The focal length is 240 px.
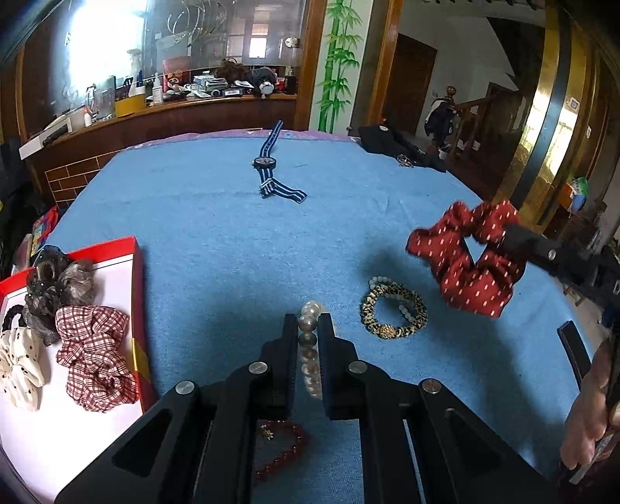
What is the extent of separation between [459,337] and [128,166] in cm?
62.2

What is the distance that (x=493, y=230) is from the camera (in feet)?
0.363

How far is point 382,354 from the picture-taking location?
182 mm

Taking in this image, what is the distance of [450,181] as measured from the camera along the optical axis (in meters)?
0.503

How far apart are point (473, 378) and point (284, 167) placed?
0.416 metres

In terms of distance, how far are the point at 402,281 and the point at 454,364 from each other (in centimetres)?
10.5

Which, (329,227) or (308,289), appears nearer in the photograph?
(308,289)

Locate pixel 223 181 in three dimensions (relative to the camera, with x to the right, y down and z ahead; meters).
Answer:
(-0.133, -0.123, 0.344)

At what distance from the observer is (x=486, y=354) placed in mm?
183

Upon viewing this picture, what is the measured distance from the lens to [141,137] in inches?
21.08

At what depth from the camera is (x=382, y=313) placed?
0.700 feet

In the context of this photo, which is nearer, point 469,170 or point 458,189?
point 458,189

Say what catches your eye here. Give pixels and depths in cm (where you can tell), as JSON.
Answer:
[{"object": "blue cloth", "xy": [233, 240], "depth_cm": 25.4}, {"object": "red bead bracelet", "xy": [283, 450]}, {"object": "pearl bracelet", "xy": [310, 349]}, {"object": "blue striped watch", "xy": [267, 165], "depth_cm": 38.2}, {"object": "leopard-print bracelet", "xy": [393, 314]}, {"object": "beaded bracelet", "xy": [384, 281]}]

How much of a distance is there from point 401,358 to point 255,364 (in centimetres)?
14.8

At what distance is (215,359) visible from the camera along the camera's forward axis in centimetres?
16.1

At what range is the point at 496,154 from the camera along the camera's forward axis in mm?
2036

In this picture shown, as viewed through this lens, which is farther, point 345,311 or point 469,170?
point 469,170

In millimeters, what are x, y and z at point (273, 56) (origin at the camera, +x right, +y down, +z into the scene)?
(-120, -704, 597)
